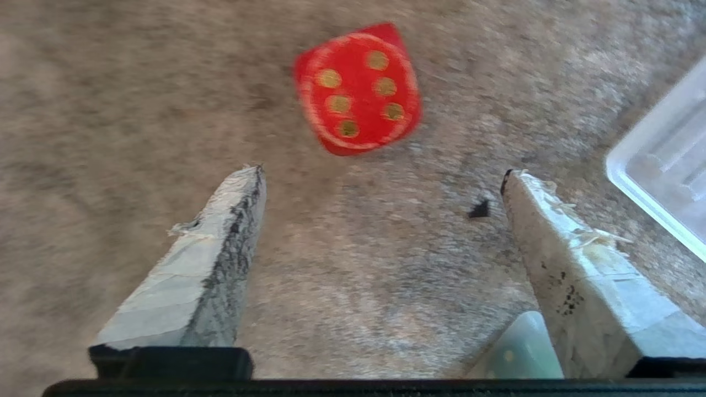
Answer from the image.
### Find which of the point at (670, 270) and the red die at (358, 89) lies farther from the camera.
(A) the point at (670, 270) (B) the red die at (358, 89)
(A) the point at (670, 270)

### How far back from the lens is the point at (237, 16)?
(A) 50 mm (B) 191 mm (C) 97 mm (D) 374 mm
(B) 191 mm

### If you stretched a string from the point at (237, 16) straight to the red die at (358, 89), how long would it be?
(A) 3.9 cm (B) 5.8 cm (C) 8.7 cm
(C) 8.7 cm

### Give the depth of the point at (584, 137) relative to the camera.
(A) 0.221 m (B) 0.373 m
(A) 0.221 m

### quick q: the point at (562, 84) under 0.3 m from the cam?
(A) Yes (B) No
(A) Yes

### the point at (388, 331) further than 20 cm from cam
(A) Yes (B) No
(A) Yes

